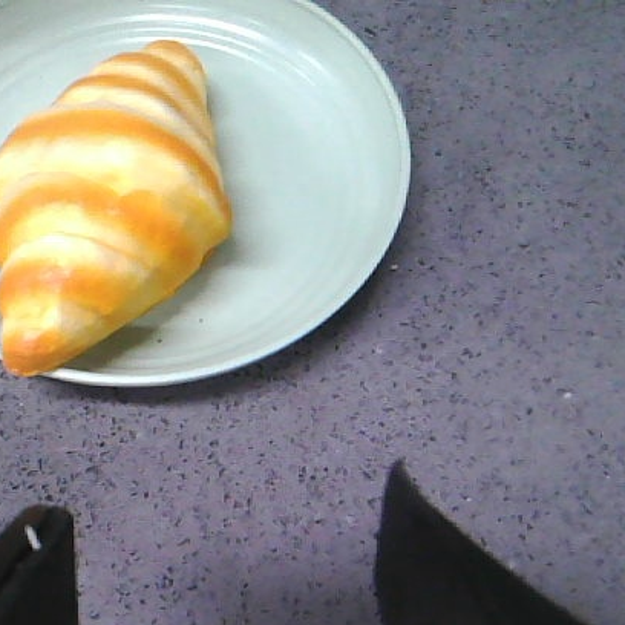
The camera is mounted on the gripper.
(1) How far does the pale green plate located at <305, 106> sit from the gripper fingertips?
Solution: Approx. 244 millimetres.
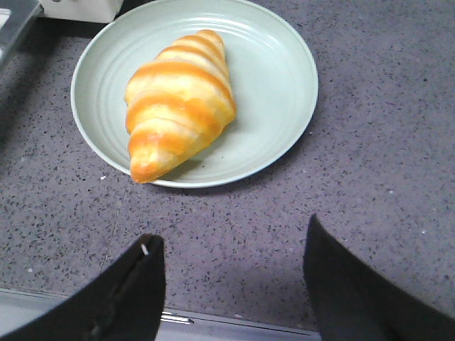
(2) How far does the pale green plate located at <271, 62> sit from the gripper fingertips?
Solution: Approx. 240 millimetres.
